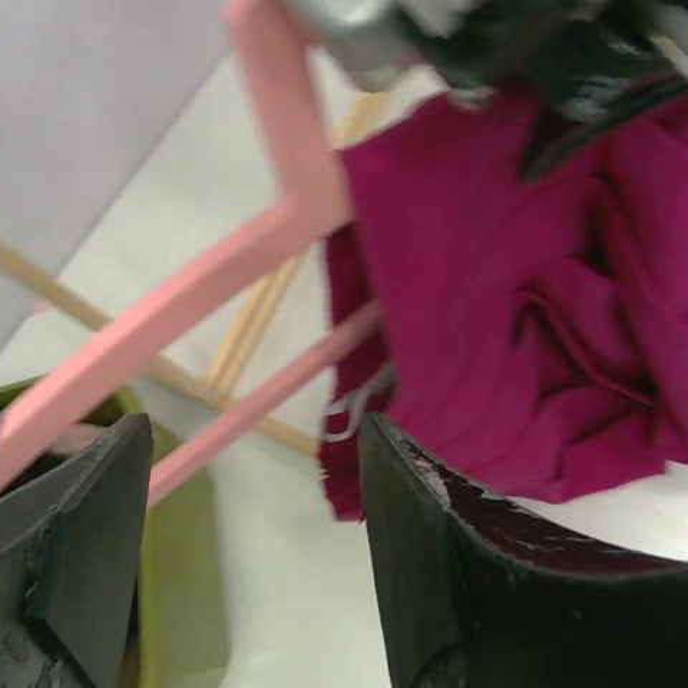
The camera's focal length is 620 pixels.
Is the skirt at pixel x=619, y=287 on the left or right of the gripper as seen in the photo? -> right
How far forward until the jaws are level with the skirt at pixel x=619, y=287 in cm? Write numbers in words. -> fourteen centimetres
